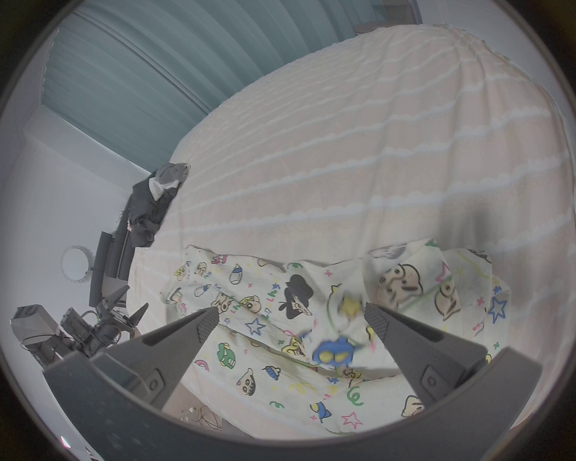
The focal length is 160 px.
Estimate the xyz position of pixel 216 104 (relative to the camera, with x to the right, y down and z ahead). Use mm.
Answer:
(-649, -1145, 1095)

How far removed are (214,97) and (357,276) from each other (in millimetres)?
1660

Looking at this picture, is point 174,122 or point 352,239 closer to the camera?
point 352,239

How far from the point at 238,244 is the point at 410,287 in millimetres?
267

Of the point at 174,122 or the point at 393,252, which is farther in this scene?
the point at 174,122

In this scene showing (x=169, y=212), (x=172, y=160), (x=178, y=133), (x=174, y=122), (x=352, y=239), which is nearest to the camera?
(x=352, y=239)

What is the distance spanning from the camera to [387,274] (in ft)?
0.48

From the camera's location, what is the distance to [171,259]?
41.3 cm

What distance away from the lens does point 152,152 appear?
153.0cm

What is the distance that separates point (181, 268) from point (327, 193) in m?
0.40

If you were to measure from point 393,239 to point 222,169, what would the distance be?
459mm

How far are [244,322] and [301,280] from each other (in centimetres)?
10.4

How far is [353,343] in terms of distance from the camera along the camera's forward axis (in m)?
0.12

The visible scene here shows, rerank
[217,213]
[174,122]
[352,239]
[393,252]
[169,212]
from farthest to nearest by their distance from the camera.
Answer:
1. [174,122]
2. [169,212]
3. [217,213]
4. [352,239]
5. [393,252]

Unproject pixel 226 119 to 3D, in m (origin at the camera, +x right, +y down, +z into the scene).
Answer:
(-0.298, -0.538, 0.626)

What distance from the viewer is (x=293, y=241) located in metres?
0.22

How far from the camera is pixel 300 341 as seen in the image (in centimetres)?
15.8

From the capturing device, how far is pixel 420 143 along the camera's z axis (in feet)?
0.52

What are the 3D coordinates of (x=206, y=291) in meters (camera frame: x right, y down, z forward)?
(-0.150, 0.113, 0.257)

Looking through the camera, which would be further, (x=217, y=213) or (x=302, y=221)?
(x=217, y=213)

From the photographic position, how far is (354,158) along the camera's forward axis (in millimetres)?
218

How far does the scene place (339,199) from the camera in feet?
0.69

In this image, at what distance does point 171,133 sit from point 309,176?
6.559 ft
